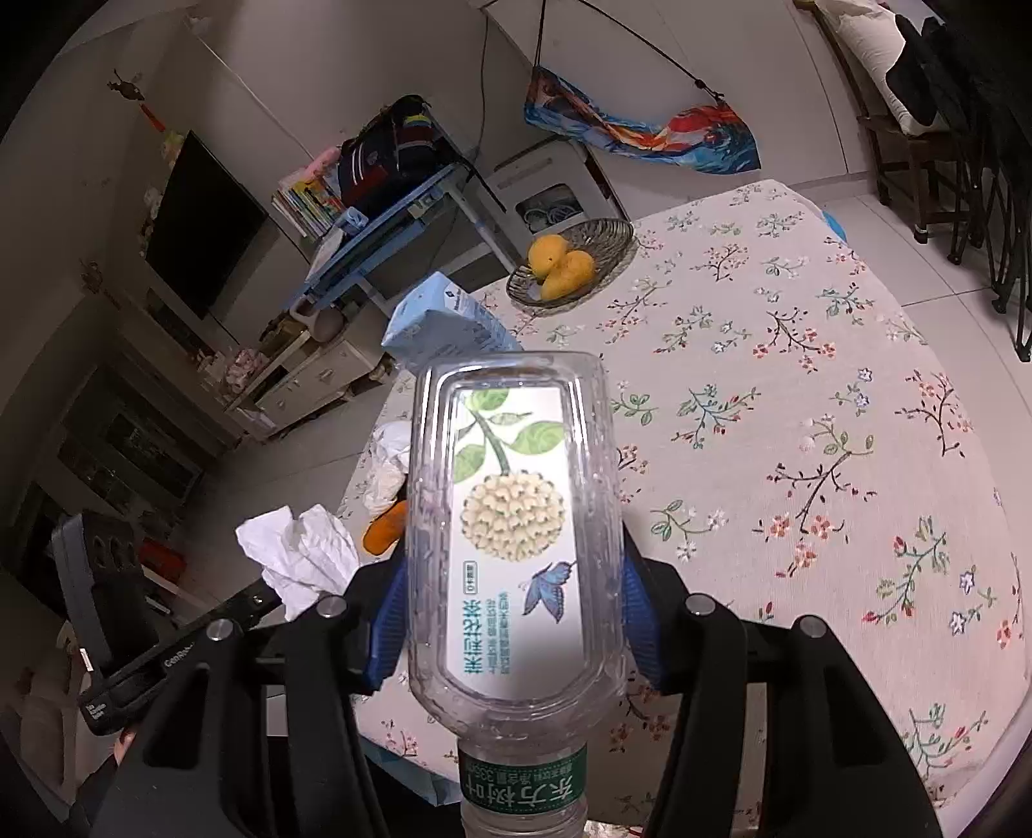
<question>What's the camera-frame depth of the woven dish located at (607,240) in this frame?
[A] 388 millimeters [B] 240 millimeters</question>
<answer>[A] 388 millimeters</answer>
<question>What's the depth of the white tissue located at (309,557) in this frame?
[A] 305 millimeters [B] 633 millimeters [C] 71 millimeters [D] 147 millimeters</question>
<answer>[D] 147 millimeters</answer>
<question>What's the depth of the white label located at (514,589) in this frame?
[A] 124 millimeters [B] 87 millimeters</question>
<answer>[B] 87 millimeters</answer>
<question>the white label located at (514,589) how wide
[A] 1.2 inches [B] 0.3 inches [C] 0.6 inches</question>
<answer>[A] 1.2 inches</answer>
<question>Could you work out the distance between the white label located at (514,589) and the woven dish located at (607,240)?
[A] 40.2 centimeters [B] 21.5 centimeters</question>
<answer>[A] 40.2 centimeters</answer>
